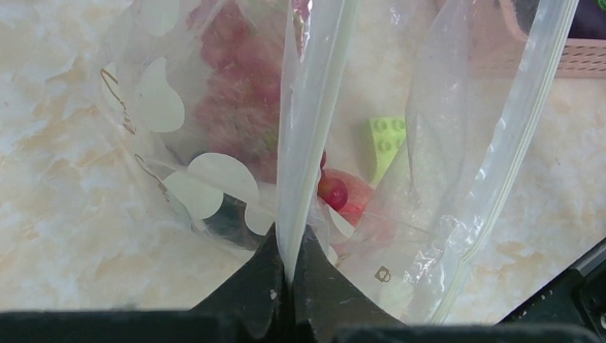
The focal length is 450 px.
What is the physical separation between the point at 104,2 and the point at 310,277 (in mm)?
291

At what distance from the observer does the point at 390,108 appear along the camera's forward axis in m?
0.372

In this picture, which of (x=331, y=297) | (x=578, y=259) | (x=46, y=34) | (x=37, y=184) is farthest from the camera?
(x=578, y=259)

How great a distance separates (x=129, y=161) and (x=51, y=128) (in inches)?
2.05

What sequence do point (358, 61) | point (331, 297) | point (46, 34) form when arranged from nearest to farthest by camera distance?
point (331, 297)
point (46, 34)
point (358, 61)

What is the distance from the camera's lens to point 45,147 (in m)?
0.276

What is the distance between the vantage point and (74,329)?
3.3 centimetres

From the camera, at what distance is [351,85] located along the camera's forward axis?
1.196ft

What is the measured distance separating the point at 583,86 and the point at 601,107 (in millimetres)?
29

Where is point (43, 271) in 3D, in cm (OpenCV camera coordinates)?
(-15.6, 6.0, 26.1)

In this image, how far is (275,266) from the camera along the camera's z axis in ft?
0.344

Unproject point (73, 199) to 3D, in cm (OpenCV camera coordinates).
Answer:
(-14.4, 1.8, 27.5)

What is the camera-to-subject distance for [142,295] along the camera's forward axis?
0.910ft

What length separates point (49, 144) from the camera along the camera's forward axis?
277 millimetres

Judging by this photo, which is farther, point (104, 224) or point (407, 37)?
point (407, 37)

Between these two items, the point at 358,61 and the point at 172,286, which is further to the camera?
the point at 358,61

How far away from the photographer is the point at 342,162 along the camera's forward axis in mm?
348

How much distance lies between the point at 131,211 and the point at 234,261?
7.6 centimetres

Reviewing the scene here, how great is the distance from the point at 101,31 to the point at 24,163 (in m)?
0.103

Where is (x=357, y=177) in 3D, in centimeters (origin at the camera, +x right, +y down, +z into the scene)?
(4.2, 0.4, 34.8)

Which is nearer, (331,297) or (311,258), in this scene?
(331,297)

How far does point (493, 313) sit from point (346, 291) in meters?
0.325

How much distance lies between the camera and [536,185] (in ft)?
1.345
